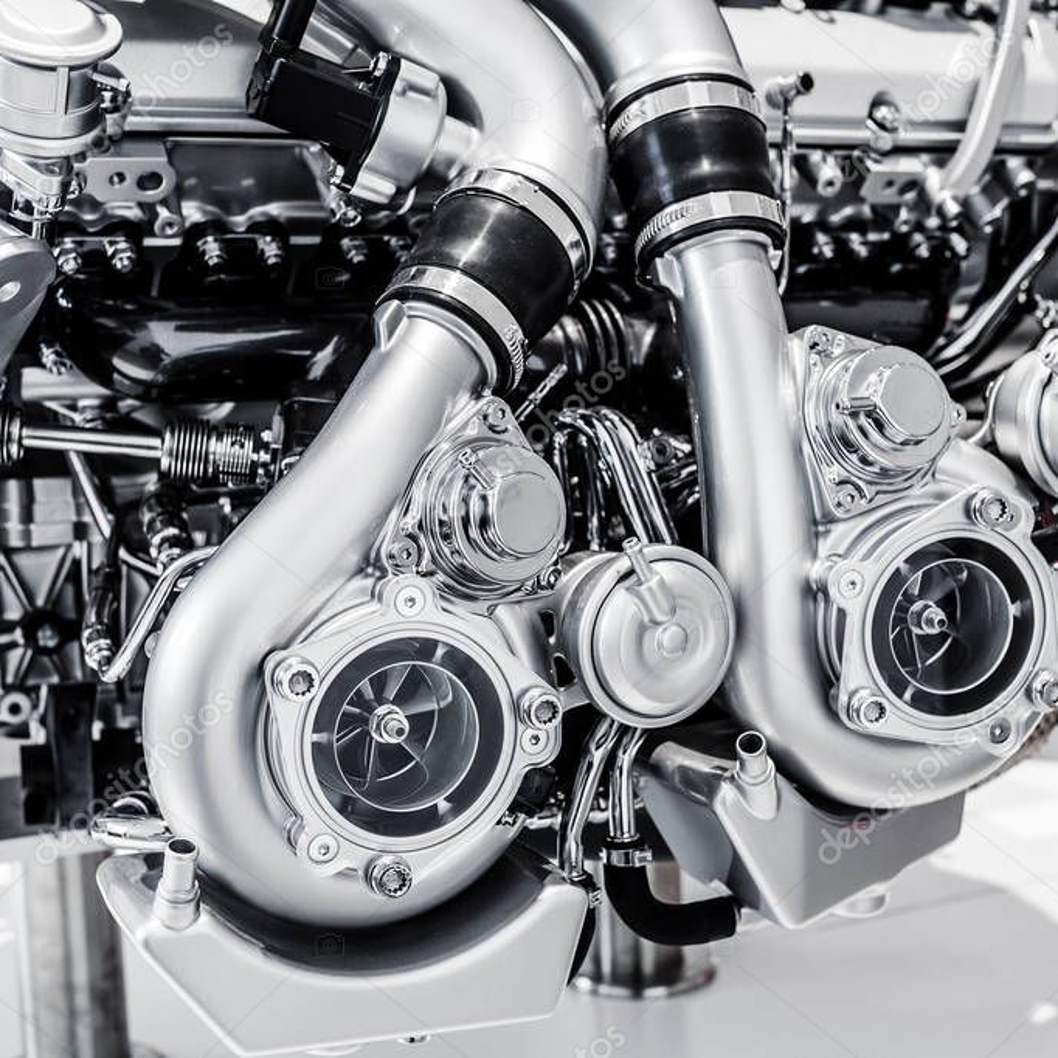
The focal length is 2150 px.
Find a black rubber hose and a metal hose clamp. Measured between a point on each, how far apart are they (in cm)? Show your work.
Black rubber hose: pixel (664, 914), depth ≈ 103.5 cm
Metal hose clamp: pixel (680, 103), depth ≈ 99.7 cm
Difference in the image plane ≈ 38.3 cm
Depth difference = 103.5 - 99.7 = 3.8 cm
Distance = √(difference in the image plane² + depth difference²) = √(38.3² + 3.8²) = 38.5 cm
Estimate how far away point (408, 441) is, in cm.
93.5
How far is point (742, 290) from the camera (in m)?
0.997
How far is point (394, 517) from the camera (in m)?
0.943
